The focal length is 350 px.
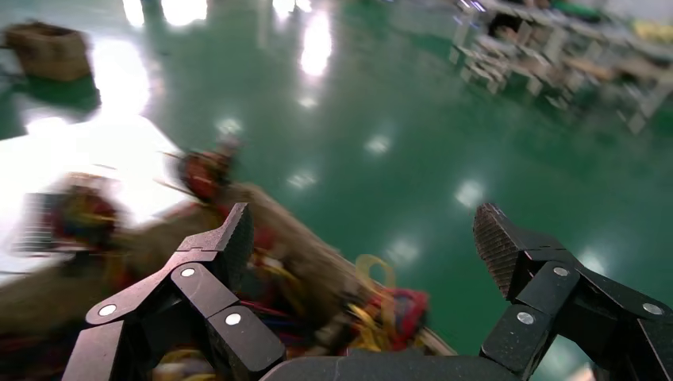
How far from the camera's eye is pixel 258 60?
2956 millimetres

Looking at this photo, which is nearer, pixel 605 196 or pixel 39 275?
pixel 39 275

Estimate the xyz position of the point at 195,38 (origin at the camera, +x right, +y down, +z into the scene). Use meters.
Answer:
(-1.311, -1.430, 3.154)

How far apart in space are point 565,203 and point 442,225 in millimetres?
794

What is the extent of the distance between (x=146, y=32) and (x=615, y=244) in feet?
12.572

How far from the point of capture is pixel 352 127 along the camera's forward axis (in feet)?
7.463

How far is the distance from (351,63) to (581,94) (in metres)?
2.179

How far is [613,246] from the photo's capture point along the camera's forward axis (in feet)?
5.445

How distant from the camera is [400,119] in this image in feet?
8.025

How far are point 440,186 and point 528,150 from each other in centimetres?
86.2

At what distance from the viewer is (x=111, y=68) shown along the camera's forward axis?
250.3 centimetres

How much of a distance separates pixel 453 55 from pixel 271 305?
13.003 ft

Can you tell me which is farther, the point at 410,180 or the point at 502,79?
the point at 502,79

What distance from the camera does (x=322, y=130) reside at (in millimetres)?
2210

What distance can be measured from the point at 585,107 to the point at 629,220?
5.219ft

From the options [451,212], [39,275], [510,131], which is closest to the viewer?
[39,275]

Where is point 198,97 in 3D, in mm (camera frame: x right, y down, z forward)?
(-962, -665, 2359)

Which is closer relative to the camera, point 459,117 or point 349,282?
point 349,282

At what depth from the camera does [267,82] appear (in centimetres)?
265.6

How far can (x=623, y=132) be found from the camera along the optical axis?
270.8 cm

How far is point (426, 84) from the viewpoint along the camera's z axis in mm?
3001

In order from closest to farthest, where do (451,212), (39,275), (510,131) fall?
1. (39,275)
2. (451,212)
3. (510,131)

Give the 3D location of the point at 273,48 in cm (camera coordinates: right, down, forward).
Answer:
(-60.5, -135.2, 320.3)
